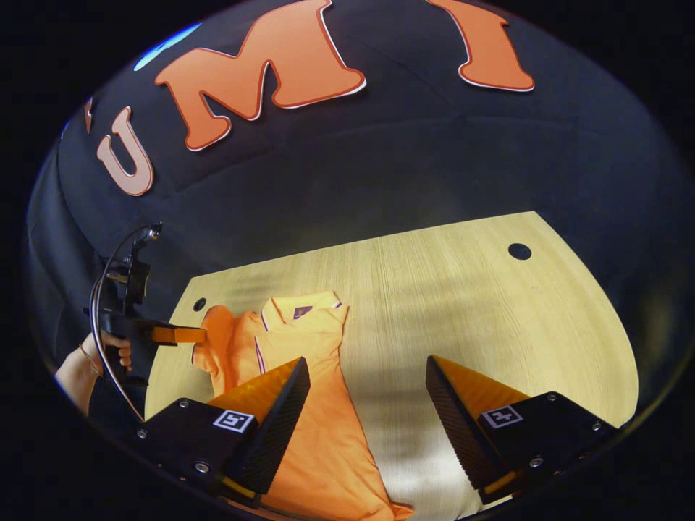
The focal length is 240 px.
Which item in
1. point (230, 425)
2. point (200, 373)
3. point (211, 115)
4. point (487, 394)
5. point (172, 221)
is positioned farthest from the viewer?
point (172, 221)

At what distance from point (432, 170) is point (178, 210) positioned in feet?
2.00

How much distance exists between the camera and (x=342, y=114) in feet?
1.02

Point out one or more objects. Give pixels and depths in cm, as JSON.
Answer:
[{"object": "shirt", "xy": [316, 405], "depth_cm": 28.1}]

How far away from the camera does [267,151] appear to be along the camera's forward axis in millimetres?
369

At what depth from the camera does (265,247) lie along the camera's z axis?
0.60 metres

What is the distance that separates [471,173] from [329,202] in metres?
0.31

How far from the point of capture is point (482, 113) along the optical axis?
0.28m

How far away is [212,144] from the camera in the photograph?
33.8cm

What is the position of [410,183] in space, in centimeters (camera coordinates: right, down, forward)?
(12.4, -17.7, 43.3)

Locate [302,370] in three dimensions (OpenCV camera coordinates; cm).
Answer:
(-3.0, 8.0, 13.2)

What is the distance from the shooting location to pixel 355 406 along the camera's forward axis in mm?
275

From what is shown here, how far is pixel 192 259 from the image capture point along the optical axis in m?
0.64

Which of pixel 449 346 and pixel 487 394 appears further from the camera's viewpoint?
pixel 449 346

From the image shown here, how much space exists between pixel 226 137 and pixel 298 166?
16.3 centimetres

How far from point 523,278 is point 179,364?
815 millimetres

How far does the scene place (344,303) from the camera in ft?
1.46

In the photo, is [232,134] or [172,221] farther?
[172,221]
